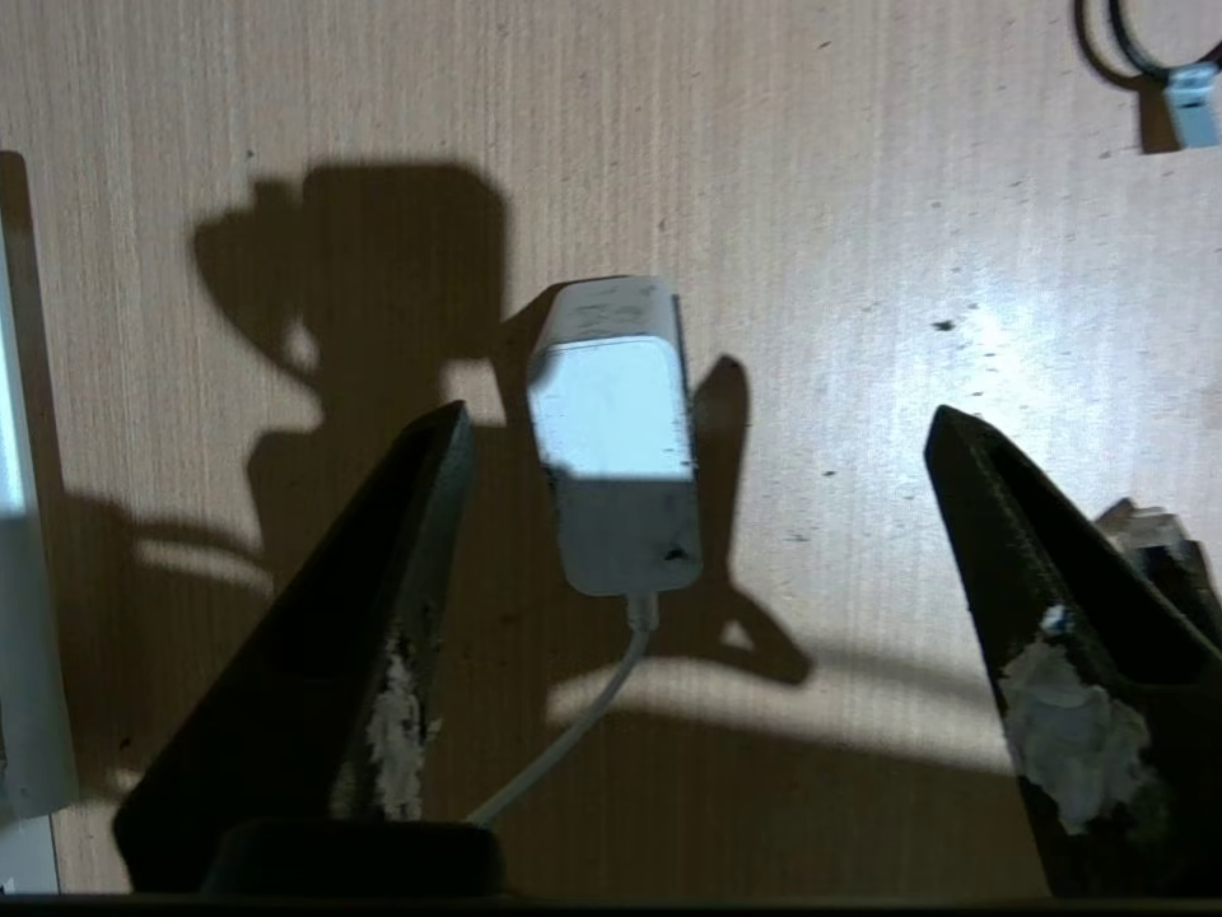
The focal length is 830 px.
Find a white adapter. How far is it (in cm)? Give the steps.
Position in the image: (609, 405)
Edge pixels: (538, 446), (691, 429)
Span in the image = √((691 - 538)² + (446 - 429)²) = 154 px
Real span ≈ 2.8 cm
Distance from the camera = focal length × real span / span in the image = 830 × 2.8 / 154 = 15.1 cm
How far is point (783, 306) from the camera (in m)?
0.197
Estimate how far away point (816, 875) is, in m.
0.223
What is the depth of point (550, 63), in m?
0.194
